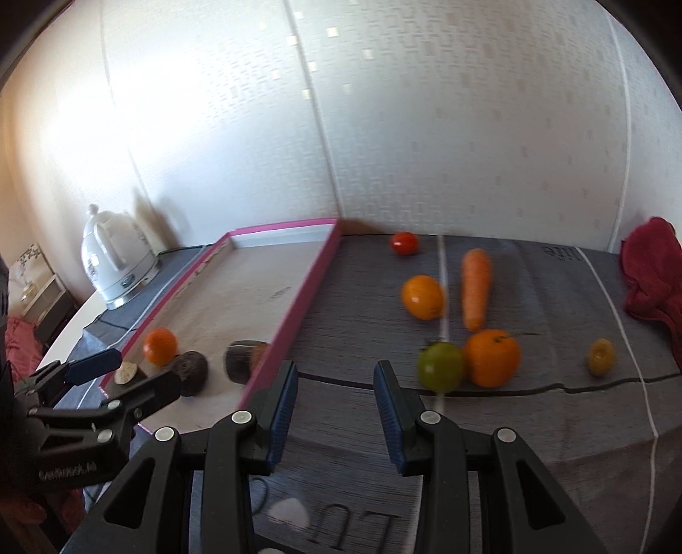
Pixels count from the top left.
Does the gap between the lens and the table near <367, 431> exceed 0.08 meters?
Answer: yes
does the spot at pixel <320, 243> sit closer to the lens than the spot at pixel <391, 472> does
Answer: no
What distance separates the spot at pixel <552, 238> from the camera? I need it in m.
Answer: 0.239 meters
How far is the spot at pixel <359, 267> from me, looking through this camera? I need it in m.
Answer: 0.282 meters
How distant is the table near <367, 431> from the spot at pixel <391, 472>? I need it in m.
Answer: 0.032 meters
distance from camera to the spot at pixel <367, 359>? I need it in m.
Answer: 0.192 meters
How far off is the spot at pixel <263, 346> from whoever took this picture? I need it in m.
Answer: 0.184 meters
